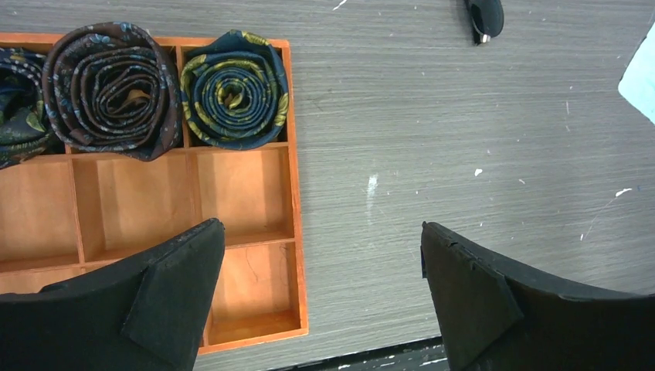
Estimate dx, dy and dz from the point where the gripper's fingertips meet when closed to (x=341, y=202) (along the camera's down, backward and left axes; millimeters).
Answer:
(-2, -202, -17)

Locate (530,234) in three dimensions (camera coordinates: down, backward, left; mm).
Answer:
(59, -415, -254)

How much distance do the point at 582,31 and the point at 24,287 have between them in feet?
2.163

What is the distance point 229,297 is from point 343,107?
0.726 feet

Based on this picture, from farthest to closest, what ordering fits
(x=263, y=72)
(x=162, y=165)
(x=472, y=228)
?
(x=472, y=228) → (x=162, y=165) → (x=263, y=72)

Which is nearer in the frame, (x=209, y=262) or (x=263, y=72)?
(x=209, y=262)

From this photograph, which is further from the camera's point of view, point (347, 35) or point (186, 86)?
point (347, 35)

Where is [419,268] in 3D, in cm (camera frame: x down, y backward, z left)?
(9.2, -37.9, -10.5)

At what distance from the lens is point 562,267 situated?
1.414 ft

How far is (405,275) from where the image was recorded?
1.231 feet

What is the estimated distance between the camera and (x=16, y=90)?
8.88 inches

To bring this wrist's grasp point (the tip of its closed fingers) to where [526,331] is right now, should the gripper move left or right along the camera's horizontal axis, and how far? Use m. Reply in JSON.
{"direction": "right", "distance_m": 0.045}

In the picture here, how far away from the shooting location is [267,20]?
0.322m

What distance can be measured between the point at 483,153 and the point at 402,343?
0.788 ft

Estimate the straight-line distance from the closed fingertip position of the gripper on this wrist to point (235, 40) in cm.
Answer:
18.0

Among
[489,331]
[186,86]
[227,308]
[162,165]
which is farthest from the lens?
[227,308]

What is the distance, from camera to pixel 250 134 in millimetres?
276

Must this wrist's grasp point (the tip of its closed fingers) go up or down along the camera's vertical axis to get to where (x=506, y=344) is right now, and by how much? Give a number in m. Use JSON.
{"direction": "down", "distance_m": 0.019}

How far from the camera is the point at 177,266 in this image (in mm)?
102

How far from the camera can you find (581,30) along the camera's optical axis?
0.416m

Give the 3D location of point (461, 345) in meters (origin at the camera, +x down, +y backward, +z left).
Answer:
(0.050, -0.105, -0.042)

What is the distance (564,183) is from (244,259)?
404 mm

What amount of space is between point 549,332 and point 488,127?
0.372 meters

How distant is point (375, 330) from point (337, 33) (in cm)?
32.1

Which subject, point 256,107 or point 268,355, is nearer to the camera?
point 256,107

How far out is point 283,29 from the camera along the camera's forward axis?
0.327 metres

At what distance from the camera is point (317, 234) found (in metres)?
0.347
